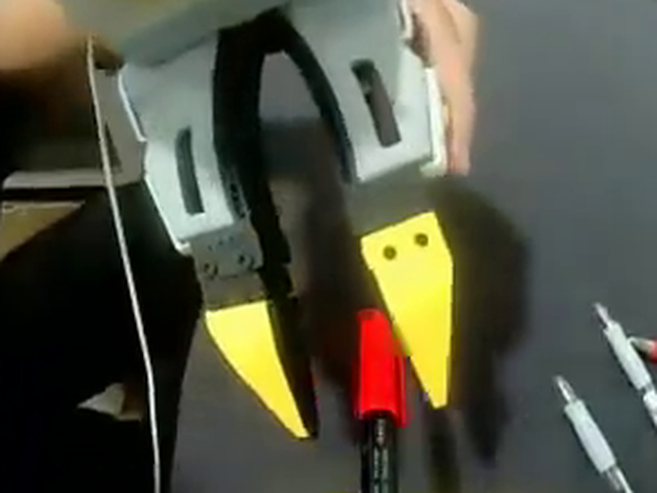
Need to know the nearer one: the point at [557, 265] or the point at [586, 144]. Answer in a sentence.
The point at [557, 265] is closer to the camera.

The point at [628, 287] and the desk at [617, 131]: which of them is farther from the lens? Answer in a sentence.
The desk at [617, 131] sits farther back.

From the viewpoint of this shot, is the point at [422, 276] under 30 centimeters away? Reply YES or NO.
YES

How long would a straight line from the point at [364, 355] to the point at [628, 287] be, in centimeters? Answer in a sentence.
It comes to 20.7 centimeters.

From where the camera sits, does the point at [364, 355] lie nearer than the point at [602, 321]? Reply YES or NO.
YES

What's the as-the-crow-flies distance from the point at [557, 265] to the point at [586, 144], in centimeters? Tell me briefly.
Roughly 13.7 centimeters in a straight line.

